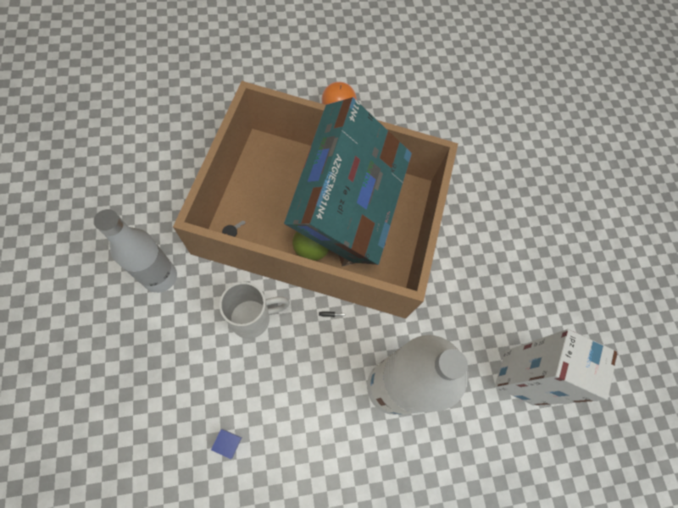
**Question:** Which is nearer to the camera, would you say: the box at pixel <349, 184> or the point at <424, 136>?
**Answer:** the box at pixel <349, 184>

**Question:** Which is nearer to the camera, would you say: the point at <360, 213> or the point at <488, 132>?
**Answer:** the point at <360, 213>

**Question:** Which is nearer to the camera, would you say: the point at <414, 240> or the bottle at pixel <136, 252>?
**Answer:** the bottle at pixel <136, 252>

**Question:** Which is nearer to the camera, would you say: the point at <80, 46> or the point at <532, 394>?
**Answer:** the point at <532, 394>

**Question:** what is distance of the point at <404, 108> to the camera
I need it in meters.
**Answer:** 0.949 meters

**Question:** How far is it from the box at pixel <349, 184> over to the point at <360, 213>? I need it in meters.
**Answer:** 0.049 meters

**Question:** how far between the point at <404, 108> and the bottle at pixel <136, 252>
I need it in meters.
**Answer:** 0.617 meters

